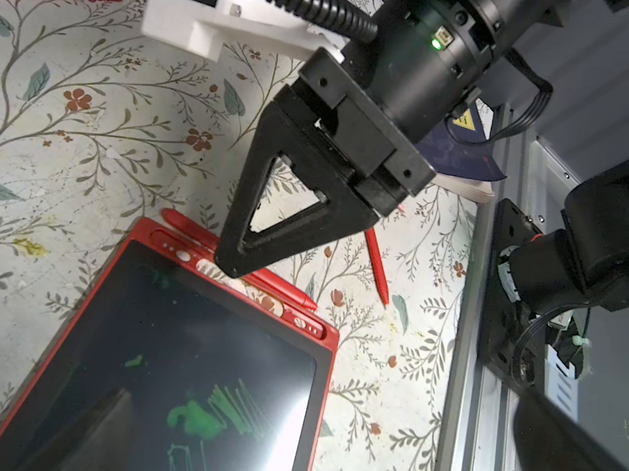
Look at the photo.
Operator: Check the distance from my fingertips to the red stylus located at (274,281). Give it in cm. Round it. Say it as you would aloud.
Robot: Seventeen centimetres
